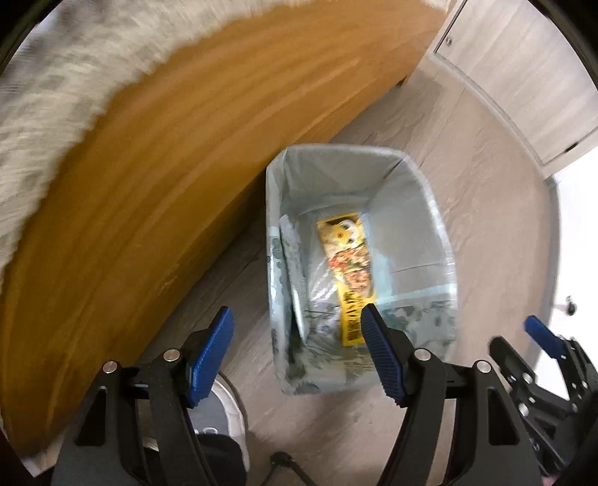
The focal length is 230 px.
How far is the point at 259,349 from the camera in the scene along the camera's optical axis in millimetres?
399

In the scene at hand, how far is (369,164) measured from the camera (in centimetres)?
28.7

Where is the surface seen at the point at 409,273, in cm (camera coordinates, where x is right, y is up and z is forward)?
(18.3, -3.6, 33.9)

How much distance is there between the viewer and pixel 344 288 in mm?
392

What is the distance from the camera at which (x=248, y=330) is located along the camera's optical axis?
404 millimetres

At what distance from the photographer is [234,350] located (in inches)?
15.48

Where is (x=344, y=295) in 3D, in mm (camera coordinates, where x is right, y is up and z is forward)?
(84, -78, 389)

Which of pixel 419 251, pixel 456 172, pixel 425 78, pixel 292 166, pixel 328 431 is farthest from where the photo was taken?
pixel 425 78

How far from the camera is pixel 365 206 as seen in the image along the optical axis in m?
0.409

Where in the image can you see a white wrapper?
(295, 269)

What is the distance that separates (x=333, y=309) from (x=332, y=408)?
8.64 inches

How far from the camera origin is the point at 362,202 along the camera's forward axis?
0.394 m

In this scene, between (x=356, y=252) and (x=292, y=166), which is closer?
(x=292, y=166)

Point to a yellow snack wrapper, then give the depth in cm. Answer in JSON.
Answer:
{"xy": [351, 269], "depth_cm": 40.1}

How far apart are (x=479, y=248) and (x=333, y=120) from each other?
53.1 cm

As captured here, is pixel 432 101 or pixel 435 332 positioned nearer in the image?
pixel 435 332

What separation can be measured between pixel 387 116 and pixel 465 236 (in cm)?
40.7

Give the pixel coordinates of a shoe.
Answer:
(228, 408)

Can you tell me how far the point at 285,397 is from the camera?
0.382 m

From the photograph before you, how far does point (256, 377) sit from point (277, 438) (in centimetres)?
15.5

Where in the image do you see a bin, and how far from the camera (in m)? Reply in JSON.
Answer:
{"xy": [336, 151], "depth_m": 0.256}
